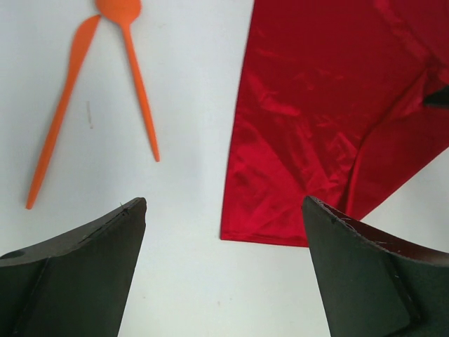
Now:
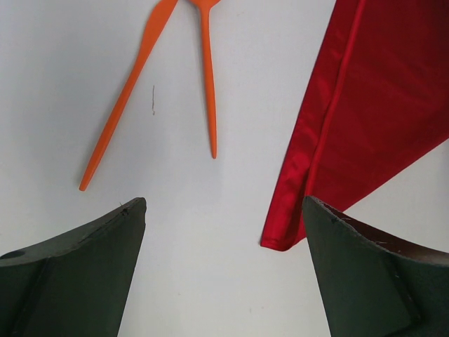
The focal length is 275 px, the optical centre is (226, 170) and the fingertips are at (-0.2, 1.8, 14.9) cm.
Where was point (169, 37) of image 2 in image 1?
[95, 55]
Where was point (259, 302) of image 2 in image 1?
[227, 294]
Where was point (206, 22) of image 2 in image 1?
[128, 37]
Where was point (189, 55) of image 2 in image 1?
[117, 68]
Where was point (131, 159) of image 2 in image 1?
[75, 173]
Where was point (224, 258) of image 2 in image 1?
[184, 255]
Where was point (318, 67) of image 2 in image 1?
[247, 65]
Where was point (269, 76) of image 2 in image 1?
[200, 79]
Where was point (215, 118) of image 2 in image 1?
[152, 124]
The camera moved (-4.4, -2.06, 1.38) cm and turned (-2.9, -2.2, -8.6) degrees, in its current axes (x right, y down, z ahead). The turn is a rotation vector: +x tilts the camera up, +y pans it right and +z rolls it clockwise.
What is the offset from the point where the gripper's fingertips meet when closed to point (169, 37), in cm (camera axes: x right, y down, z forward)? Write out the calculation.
In image 1: (95, 55)
Lens distortion: small
Corrected for the turn = (95, 55) rotated by (2.9, 2.2, 8.6) degrees = (124, 23)
Shift in x = 124 - 169 = -45 px
Pixels from centre = 124 - 226 = -102 px
Depth = (focal length * move right - pixels from centre * move ahead) / shift = (275 * (-4.4) - (-102) * 1.38) / (-45) = (-1210 - (-140.76)) / (-45) = -1069.24 / (-45) = 23.8 cm
Right of the camera = (x - centre x) * depth / focal length = (169 - 226) * 23.8 / 275 = -4.9 cm
Down from the camera = (y - centre y) * depth / focal length = (37 - 170) * 23.8 / 275 = -11.5 cm
Offset = (right, down, depth) - fingertips = (-4.9, -11.5, 23.8) - (-0.2, 1.8, 14.9) = (-4.7, -13.3, 8.9) cm
Between the fingers? no
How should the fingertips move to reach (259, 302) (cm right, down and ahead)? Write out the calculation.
In image 1: (227, 294)
Lens distortion: small
Corrected for the turn = (227, 294) rotated by (2.9, 2.2, 8.6) degrees = (220, 277)
Shift in x = 220 - 259 = -39 px
Pixels from centre = 220 - 226 = -6 px
Depth = (focal length * move right - pixels from centre * move ahead) / shift = (275 * (-4.4) - (-6) * 1.38) / (-39) = (-1210 - (-8.28)) / (-39) = -1201.72 / (-39) = 30.8 cm
Right of the camera = (x - centre x) * depth / focal length = (259 - 226) * 30.8 / 275 = 3.7 cm
Down from the camera = (y - centre y) * depth / focal length = (302 - 170) * 30.8 / 275 = 14.8 cm
Offset = (right, down, depth) - fingertips = (3.7, 14.8, 30.8) - (-0.2, 1.8, 14.9) = (3.9, 13.0, 15.9) cm
Between the fingers? no
